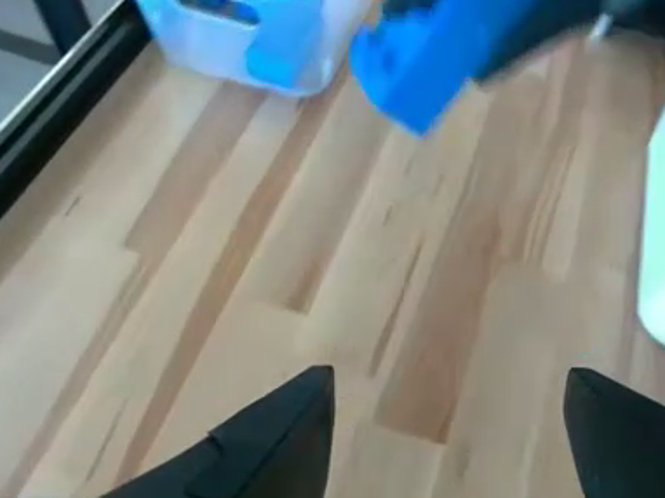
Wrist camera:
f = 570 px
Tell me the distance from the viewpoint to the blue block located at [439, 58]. The blue block located at [439, 58] lies at roughly 19.0 centimetres from the camera.
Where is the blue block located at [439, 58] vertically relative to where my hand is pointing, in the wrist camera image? Looking through the wrist camera, the vertical separation between the gripper's forward line and the blue block located at [439, 58] is 6.7 centimetres up.
